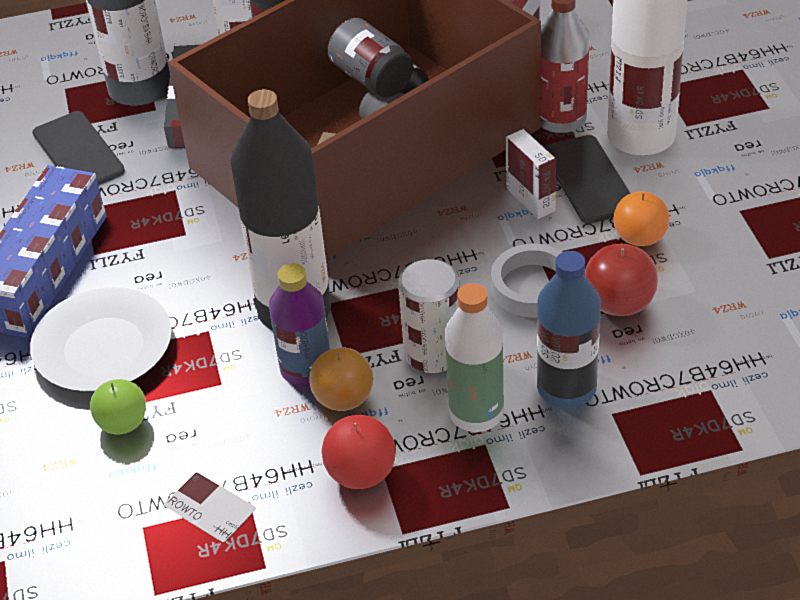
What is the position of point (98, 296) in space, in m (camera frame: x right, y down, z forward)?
(-0.357, -0.004, 1.857)

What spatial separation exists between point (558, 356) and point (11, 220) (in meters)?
0.68

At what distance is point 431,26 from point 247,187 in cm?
55.5

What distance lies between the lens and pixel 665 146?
78.86 inches

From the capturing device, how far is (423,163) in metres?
1.93

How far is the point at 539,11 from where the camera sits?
7.102 ft

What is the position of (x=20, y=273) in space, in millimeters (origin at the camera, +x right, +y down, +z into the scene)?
(-438, -31, 1809)

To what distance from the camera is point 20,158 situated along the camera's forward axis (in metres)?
2.07

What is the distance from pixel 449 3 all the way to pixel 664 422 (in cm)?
67.1

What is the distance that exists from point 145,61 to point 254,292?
1.487 feet

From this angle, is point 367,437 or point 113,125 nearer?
point 367,437

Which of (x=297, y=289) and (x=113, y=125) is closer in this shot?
(x=297, y=289)

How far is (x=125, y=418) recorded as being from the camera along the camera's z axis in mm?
1693

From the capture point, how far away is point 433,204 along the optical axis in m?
1.96

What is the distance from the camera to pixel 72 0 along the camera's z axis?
3572mm

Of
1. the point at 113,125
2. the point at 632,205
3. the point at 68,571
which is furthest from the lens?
the point at 113,125

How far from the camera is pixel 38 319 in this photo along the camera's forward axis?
1853mm
